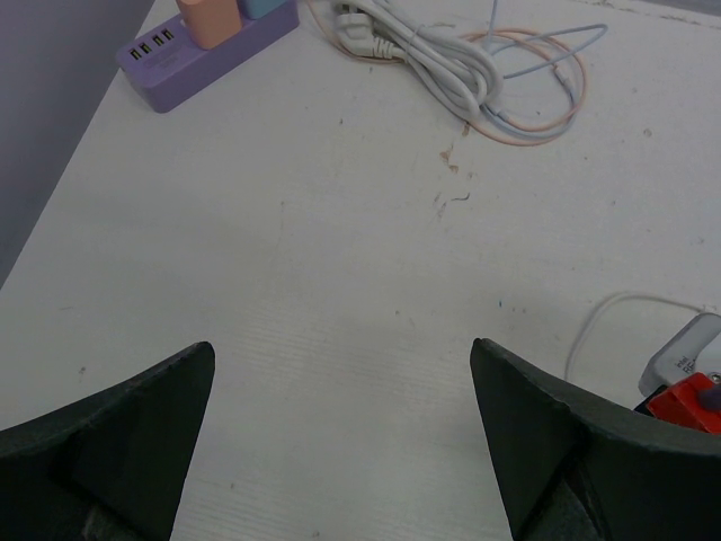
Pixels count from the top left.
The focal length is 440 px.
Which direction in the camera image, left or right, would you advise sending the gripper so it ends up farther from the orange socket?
right
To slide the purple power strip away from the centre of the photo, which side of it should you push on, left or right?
right
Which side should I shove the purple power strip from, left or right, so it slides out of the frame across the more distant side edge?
left
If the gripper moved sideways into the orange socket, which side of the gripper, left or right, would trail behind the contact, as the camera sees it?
right
